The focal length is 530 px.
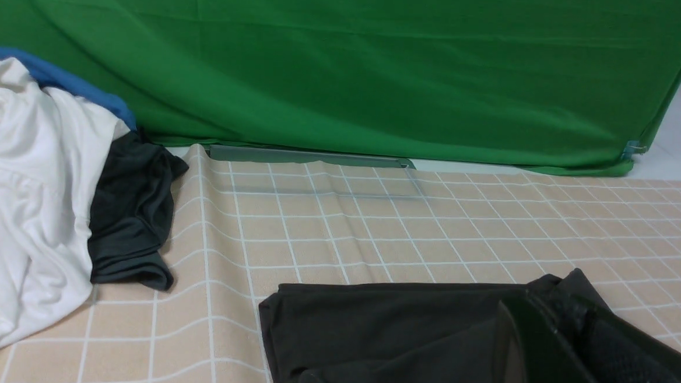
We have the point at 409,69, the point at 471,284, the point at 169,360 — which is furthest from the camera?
the point at 409,69

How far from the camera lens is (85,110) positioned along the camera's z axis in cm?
53.4

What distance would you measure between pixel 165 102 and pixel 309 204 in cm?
22.4

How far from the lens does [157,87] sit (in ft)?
2.11

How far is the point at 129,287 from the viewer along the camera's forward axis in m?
0.45

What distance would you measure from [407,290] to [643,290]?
0.29m

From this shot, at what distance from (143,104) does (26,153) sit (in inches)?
8.09

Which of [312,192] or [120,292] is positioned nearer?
[120,292]

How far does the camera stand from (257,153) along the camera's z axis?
2.270 feet

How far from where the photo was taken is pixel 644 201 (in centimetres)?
77.8

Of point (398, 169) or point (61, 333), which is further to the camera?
point (398, 169)

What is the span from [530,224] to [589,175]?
0.745 feet

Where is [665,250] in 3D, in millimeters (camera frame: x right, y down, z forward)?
(415, 75, 675)

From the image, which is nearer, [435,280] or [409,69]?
[435,280]

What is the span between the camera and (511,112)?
30.56 inches

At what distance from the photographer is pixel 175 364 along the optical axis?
15.65 inches

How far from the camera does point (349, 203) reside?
2.093 feet

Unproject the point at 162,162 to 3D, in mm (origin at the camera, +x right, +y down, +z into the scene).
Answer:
(-193, -31, 572)

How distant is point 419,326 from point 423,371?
0.05 meters

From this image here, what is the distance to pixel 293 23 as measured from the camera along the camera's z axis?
634mm

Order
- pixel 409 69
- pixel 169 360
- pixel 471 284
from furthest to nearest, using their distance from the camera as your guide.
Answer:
1. pixel 409 69
2. pixel 471 284
3. pixel 169 360

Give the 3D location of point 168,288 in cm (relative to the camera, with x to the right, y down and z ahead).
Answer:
(-14.9, 8.5, 45.7)

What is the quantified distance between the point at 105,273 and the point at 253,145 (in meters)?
0.30
